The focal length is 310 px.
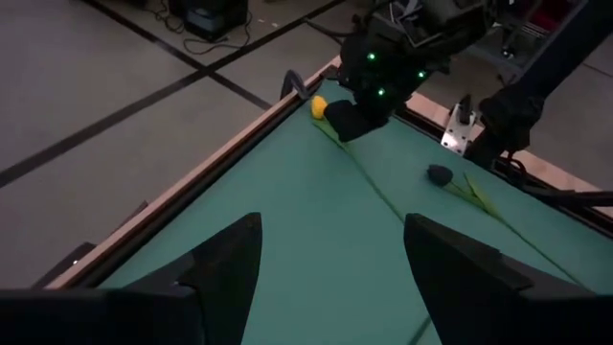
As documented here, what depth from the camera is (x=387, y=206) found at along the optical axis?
520 millimetres

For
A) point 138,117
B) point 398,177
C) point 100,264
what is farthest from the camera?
point 138,117

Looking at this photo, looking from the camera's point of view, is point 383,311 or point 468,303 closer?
point 468,303

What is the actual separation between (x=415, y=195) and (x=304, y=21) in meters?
2.617

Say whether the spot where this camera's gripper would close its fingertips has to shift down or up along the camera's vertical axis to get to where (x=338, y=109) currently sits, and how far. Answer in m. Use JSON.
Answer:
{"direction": "up", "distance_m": 0.117}

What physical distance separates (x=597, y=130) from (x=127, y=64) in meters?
3.622

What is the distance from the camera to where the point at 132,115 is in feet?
5.437

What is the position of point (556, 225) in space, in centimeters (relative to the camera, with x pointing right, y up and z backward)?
(46.5, -9.5, -57.6)

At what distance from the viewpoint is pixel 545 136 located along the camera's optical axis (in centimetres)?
235.0

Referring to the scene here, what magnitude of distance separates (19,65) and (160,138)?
36.16 inches

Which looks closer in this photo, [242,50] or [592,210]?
[592,210]

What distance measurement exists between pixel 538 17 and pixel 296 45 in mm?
2266

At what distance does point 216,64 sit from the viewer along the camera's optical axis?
2092 mm

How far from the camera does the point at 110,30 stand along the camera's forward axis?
6.764ft

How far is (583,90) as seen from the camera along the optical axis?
9.918 ft

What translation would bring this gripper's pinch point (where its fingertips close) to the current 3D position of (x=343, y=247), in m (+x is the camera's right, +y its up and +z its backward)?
(0.041, -0.087, -0.344)

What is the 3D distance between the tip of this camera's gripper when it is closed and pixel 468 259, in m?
0.047

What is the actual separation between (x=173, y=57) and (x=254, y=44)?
60.8 cm

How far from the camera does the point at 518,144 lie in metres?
0.564

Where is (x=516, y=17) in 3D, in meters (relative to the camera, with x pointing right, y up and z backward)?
(1.898, 1.434, -2.793)

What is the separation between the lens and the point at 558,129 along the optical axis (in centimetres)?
245.5

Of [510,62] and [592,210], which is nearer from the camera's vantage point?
[592,210]

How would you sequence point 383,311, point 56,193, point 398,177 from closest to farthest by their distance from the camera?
1. point 383,311
2. point 398,177
3. point 56,193

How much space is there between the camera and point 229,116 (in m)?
1.812

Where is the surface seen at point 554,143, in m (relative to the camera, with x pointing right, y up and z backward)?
(1.858, 0.241, -2.319)

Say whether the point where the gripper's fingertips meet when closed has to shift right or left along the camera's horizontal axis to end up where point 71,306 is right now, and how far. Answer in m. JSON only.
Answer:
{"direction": "left", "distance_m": 0.037}

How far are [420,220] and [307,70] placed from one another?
233.5 centimetres
